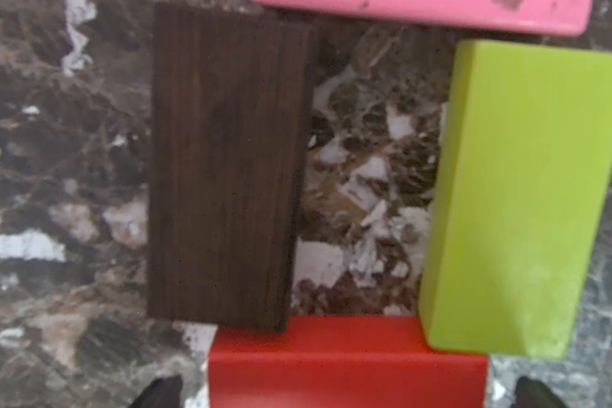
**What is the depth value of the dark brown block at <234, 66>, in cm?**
The camera is separated from the dark brown block at <234, 66> by 8.0 cm.

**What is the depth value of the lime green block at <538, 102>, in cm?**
The camera is separated from the lime green block at <538, 102> by 8.2 cm.

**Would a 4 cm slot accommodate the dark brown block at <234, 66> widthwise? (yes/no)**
yes

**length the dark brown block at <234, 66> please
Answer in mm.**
The real-world length of the dark brown block at <234, 66> comes to approximately 58 mm.

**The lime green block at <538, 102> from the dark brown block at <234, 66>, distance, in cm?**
The segment joining the lime green block at <538, 102> and the dark brown block at <234, 66> has a length of 5.6 cm.

